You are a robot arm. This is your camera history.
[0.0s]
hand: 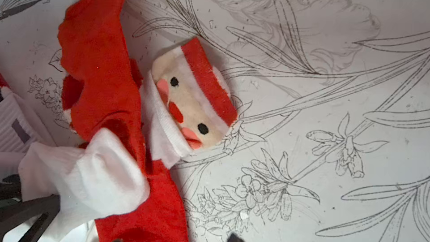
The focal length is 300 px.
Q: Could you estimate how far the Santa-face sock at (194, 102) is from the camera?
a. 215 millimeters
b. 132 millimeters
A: a
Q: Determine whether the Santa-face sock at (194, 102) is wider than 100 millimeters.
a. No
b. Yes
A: a
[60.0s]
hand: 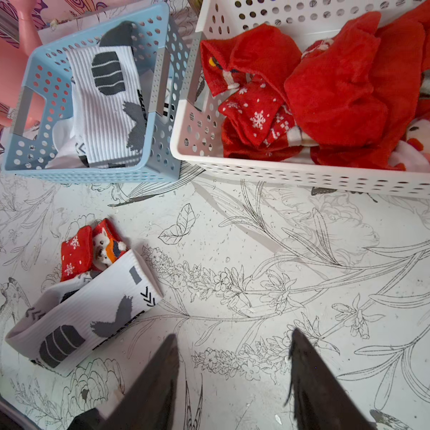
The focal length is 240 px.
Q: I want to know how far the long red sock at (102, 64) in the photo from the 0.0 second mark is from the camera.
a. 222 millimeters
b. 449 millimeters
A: a
